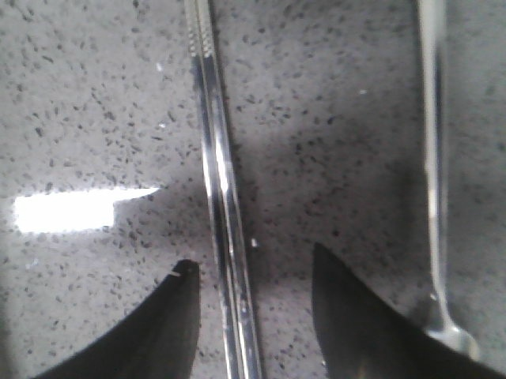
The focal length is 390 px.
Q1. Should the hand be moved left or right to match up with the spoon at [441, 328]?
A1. Right for the spoon at [441, 328].

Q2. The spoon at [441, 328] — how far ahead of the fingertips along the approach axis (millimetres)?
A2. Close to 26 millimetres.

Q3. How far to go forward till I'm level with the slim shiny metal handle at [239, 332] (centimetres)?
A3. 2.2 centimetres or so.

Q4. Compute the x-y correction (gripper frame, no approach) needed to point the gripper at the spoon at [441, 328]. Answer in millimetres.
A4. The in-plane displacement from the gripper axis to the spoon at [441, 328] amounts to 71 millimetres to the right and 37 millimetres down.

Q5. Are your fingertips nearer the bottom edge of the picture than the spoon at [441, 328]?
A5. No.

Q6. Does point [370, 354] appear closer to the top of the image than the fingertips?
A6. No.

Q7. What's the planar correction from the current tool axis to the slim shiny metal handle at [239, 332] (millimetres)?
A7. Shift 7 millimetres to the left and 36 millimetres down.

